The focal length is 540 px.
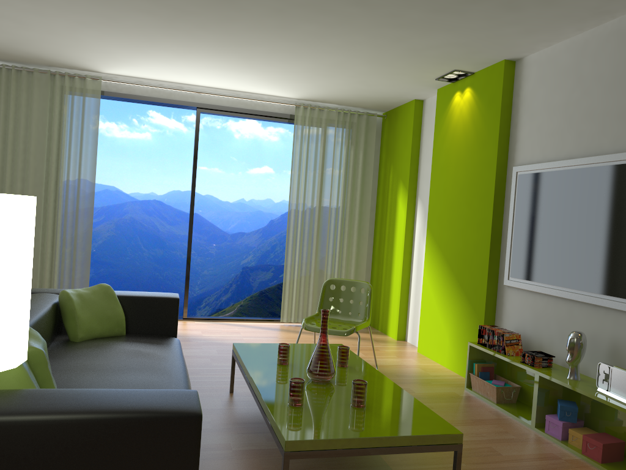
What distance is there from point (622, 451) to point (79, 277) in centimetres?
507

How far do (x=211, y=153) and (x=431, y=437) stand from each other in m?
10.7

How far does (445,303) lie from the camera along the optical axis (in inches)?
196

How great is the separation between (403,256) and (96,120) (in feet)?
11.8

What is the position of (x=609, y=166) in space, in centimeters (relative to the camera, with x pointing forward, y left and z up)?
(334, -182, 42)

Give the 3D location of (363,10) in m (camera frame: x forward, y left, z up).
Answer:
(3.56, -0.33, 1.47)

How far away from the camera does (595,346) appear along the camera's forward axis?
3397 millimetres

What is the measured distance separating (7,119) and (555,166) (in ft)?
17.0

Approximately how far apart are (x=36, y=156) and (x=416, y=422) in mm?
4855

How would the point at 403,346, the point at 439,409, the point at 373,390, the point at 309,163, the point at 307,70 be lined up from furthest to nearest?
the point at 309,163 > the point at 403,346 > the point at 307,70 > the point at 439,409 > the point at 373,390

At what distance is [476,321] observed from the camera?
4.49 meters

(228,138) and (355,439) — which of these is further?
(228,138)

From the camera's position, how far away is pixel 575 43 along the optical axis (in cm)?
373

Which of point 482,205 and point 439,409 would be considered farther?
point 482,205

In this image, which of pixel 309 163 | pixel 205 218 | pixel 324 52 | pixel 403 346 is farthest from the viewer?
pixel 205 218

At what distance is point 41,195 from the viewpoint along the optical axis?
561cm

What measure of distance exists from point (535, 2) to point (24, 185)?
197 inches

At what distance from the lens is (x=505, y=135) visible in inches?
172

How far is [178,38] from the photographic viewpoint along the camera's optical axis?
440cm

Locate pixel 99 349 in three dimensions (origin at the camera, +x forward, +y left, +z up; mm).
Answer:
(3213, 1266, -679)

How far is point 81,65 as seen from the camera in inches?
216

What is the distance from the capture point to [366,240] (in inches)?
259

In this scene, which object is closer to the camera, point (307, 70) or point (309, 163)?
point (307, 70)
